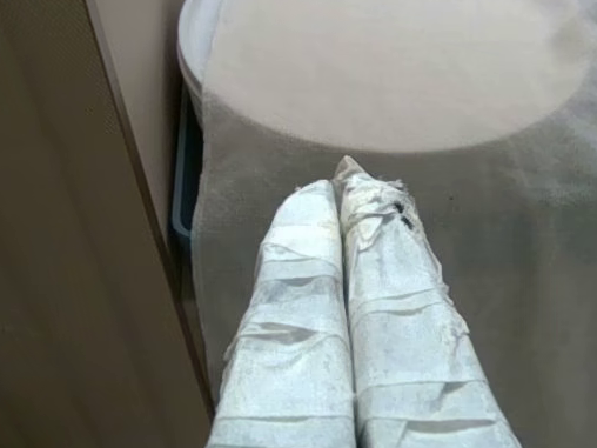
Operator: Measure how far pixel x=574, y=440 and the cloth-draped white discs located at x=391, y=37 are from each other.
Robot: ~28.8 centimetres
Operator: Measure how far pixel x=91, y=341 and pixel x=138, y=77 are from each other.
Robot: ~17.8 centimetres
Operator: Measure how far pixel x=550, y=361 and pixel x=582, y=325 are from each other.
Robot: ~3.1 centimetres
